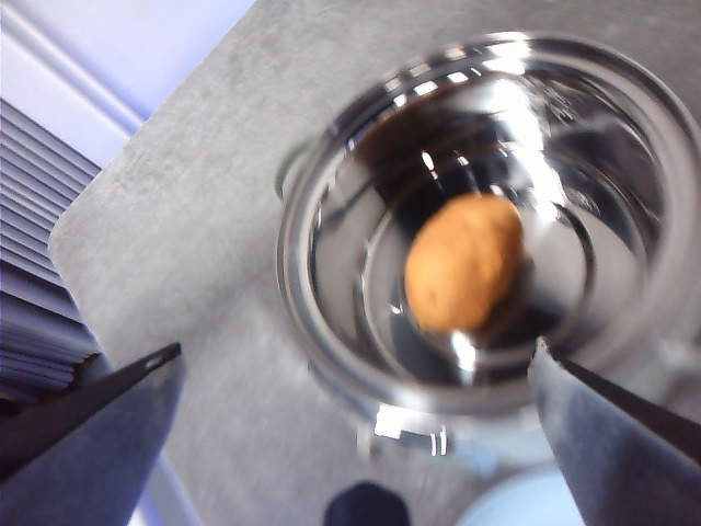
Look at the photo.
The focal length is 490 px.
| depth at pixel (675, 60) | 40.6 cm |
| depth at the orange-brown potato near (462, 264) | 29.0 cm |
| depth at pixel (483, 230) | 29.5 cm |
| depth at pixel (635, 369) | 20.7 cm |
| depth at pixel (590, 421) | 10.5 cm |
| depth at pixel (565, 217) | 35.0 cm |
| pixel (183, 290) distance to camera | 52.9 cm |
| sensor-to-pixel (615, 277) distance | 30.7 cm |
